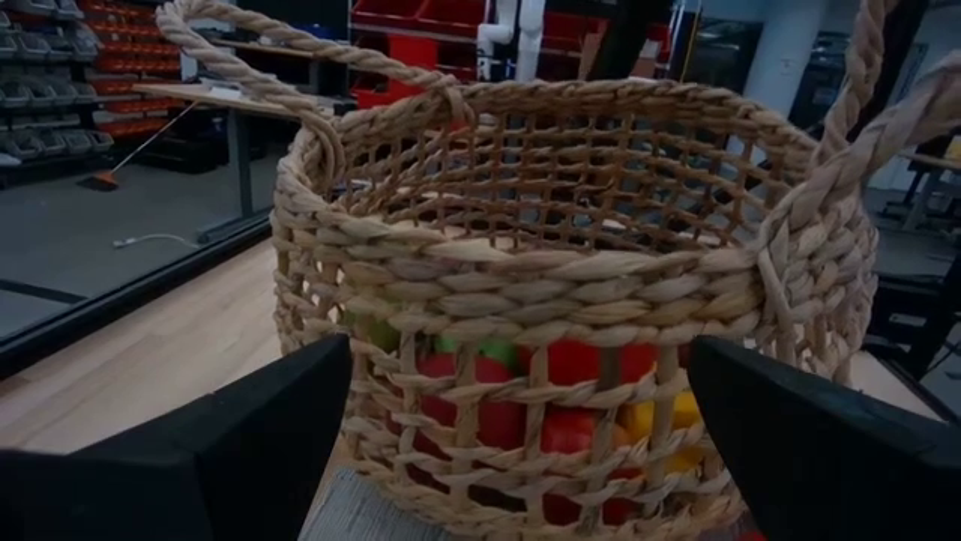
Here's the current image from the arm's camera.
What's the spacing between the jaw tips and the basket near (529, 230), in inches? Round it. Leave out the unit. 12
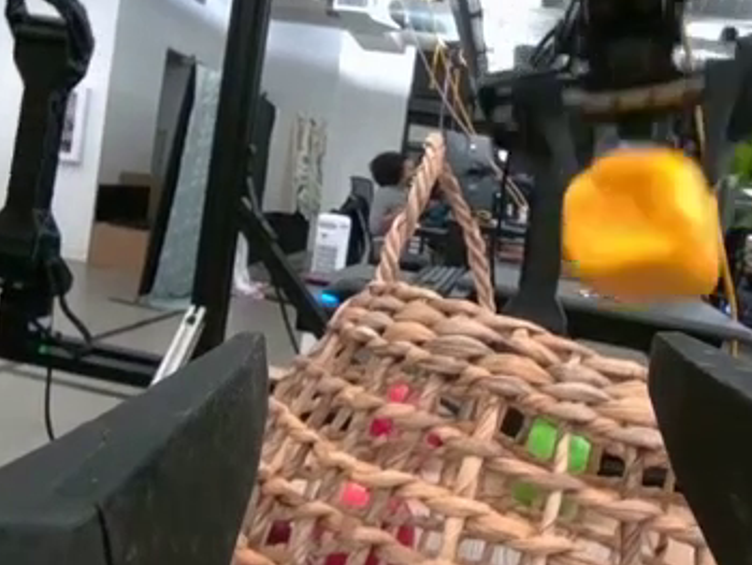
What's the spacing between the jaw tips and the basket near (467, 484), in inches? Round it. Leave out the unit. 5
